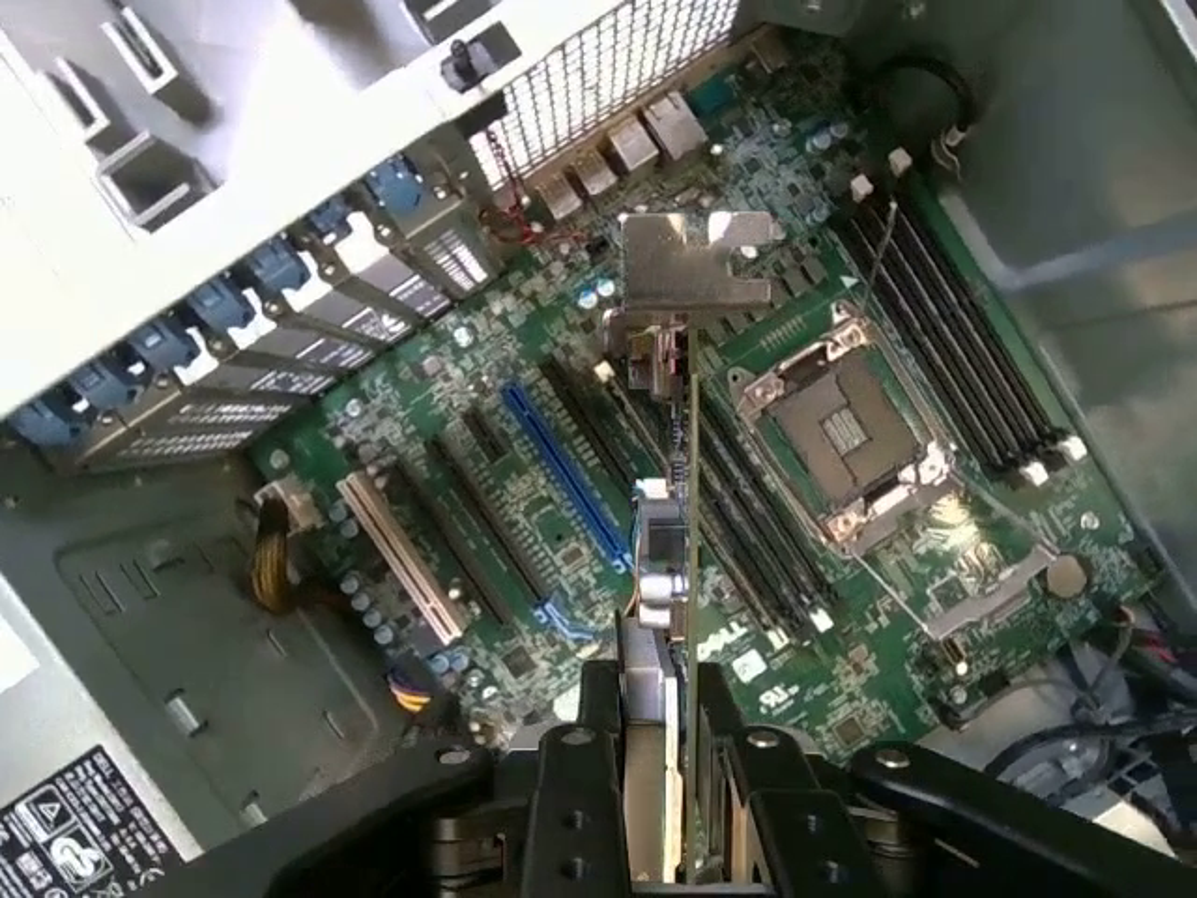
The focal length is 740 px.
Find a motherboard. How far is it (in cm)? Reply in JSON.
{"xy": [911, 524], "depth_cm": 33.4}
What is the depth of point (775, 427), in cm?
33.0
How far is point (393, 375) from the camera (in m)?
0.330
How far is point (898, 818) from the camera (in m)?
0.094
